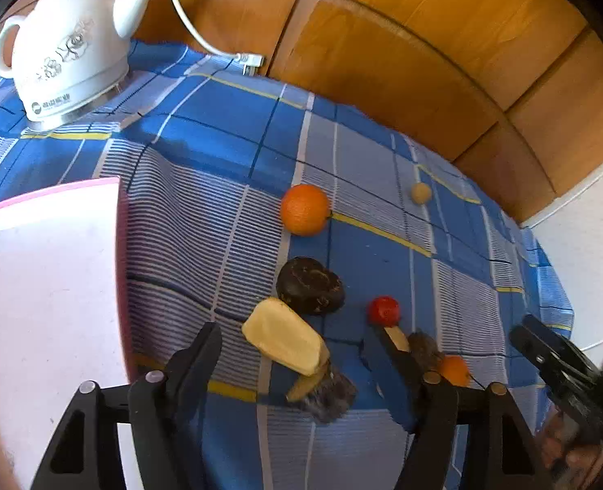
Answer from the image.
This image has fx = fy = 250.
Report the depth difference of the spot at pixel <268, 328> with respect to the spot at pixel <211, 333>. Roughly is fine.
35 mm

The spot at pixel <439, 91> is how far from the camera? Roughly is fine.
305 mm

Would you say the spot at pixel <134, 396> or the spot at pixel <235, 285> is farther from the camera?
the spot at pixel <235, 285>

